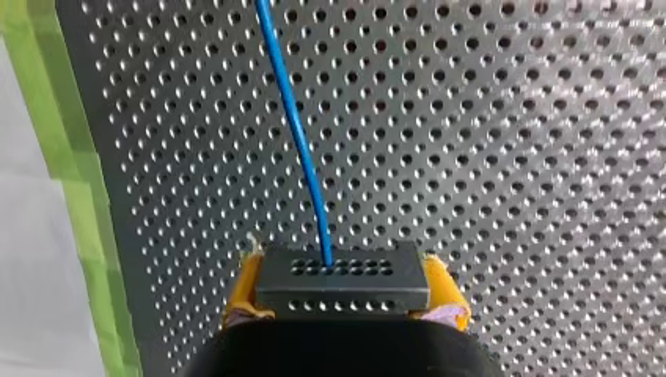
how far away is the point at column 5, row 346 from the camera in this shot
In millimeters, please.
About 532 millimeters

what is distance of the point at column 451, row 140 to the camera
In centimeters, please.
About 34 centimeters

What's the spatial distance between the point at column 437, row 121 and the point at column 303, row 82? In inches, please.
About 4 inches

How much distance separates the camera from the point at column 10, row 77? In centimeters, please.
About 37 centimeters

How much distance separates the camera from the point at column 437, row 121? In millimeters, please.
About 337 millimeters

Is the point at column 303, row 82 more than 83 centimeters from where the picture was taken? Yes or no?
No

